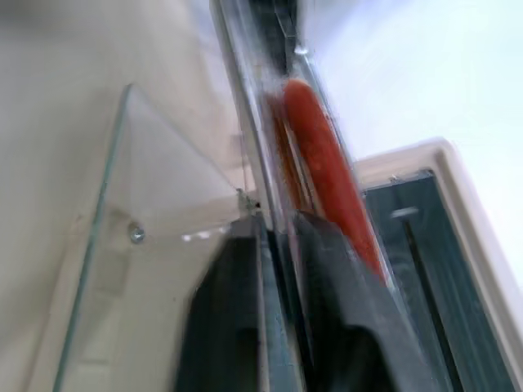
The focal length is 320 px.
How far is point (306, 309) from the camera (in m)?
0.066
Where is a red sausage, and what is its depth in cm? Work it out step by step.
Pixel: (335, 184)
Opposite edges: (315, 185), (351, 171)
Size in the image = √((351 - 315)² + (185 - 171)²) = 39 px
Real size ≈ 1.4 cm
Depth = focal length · real size / size in the image = 320 · 1.4 / 39 = 11.5 cm
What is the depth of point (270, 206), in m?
0.091
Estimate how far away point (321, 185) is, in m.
0.110
